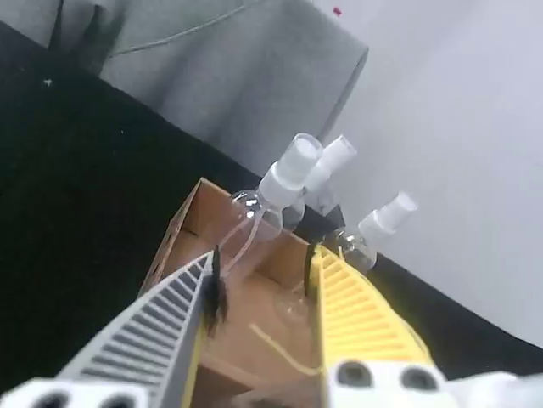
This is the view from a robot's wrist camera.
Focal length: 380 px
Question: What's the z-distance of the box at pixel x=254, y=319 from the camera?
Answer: 29.9 centimetres

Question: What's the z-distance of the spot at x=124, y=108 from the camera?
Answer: 39.3 centimetres

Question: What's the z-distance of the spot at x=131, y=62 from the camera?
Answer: 58.3 centimetres

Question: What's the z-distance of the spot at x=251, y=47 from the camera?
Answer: 60.9 centimetres

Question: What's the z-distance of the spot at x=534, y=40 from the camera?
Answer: 80.3 centimetres

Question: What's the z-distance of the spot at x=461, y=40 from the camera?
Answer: 92.8 centimetres

